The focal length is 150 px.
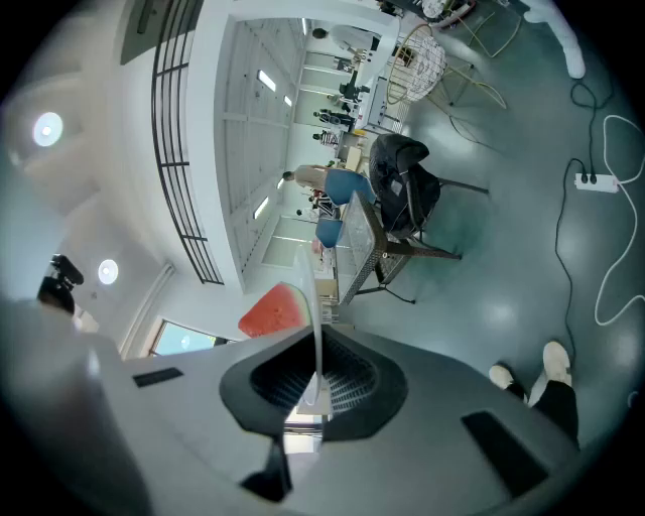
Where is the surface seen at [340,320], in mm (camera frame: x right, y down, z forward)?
(364, 1369, 2996)

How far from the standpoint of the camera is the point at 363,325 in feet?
6.237

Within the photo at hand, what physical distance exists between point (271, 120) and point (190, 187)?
10.540 ft

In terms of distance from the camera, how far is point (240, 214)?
3.219 metres

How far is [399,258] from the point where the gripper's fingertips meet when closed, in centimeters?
89.2

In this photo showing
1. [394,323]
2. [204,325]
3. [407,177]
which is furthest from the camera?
[204,325]

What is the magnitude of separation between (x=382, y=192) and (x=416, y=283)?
755 mm

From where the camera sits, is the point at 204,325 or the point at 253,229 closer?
the point at 204,325

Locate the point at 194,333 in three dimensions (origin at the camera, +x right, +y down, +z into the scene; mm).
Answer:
(-3251, 1969, 2894)

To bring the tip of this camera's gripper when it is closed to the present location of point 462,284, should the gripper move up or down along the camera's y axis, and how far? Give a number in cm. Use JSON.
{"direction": "down", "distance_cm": 11.5}

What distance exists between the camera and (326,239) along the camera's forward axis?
1.933 m

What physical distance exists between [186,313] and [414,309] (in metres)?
4.688

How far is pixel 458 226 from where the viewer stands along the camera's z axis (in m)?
0.756

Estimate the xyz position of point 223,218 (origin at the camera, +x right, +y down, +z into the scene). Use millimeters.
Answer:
(-1657, -620, 2227)

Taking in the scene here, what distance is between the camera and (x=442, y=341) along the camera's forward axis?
711 mm

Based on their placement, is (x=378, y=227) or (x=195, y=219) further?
(x=195, y=219)

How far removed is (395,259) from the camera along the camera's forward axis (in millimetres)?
913

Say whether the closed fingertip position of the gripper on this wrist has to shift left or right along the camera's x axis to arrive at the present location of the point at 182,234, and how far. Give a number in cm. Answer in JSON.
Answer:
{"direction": "left", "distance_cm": 299.5}

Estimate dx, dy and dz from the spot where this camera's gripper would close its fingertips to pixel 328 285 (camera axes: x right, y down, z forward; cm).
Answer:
(16.9, 86.7, 440.9)

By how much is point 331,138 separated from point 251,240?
3.880 metres

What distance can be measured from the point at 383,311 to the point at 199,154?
3.050 meters

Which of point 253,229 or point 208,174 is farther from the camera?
point 253,229

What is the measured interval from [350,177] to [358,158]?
25.69 inches

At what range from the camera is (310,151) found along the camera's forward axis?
235.71 inches

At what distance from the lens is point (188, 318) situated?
288.2 centimetres

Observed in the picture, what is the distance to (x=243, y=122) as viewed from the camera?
2.250m

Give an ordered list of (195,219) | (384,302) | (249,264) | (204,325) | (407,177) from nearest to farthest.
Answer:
(407,177), (384,302), (195,219), (204,325), (249,264)
